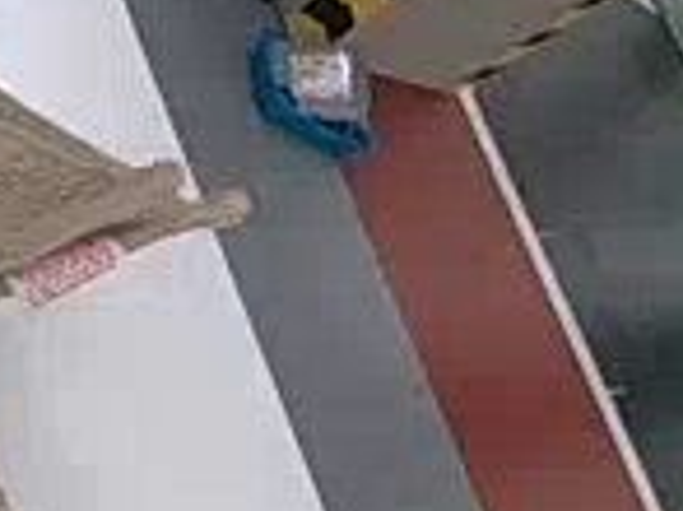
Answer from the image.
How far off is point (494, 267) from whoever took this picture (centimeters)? 285 centimeters from the camera.
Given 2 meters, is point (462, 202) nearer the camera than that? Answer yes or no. No
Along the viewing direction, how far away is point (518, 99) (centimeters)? Its depth is about 367 centimeters.
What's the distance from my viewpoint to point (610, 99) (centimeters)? Around 462 centimeters.
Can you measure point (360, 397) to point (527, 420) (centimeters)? Best guess: 68 centimeters.
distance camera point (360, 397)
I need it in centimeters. It's about 205 centimeters away.
